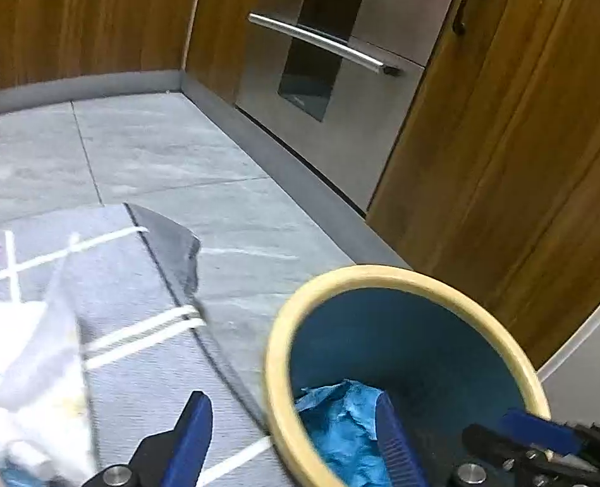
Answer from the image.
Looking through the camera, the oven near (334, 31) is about 73.5 centimeters away.
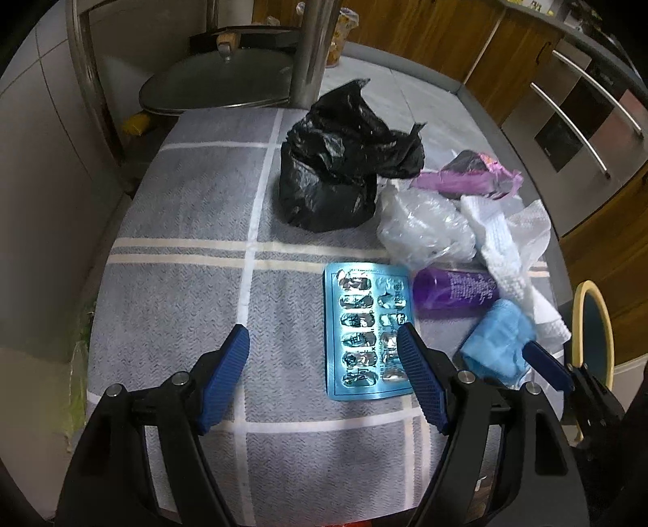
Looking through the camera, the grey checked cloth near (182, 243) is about 16.9 centimeters away.
